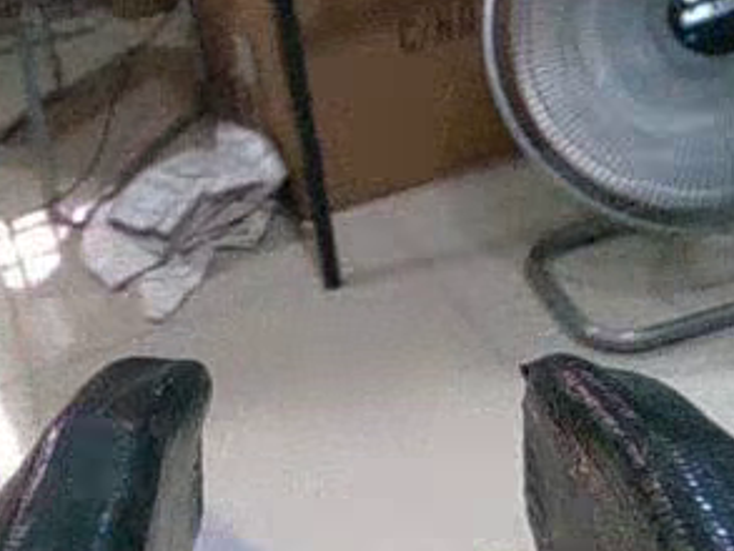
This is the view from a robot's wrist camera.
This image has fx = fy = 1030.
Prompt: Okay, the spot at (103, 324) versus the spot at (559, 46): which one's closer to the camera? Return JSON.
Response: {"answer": "spot at (559, 46)"}

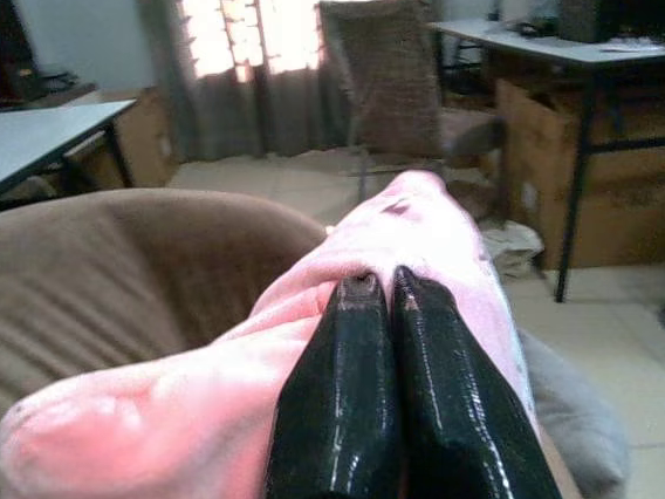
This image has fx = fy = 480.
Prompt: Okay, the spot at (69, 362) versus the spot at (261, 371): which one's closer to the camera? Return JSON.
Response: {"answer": "spot at (261, 371)"}

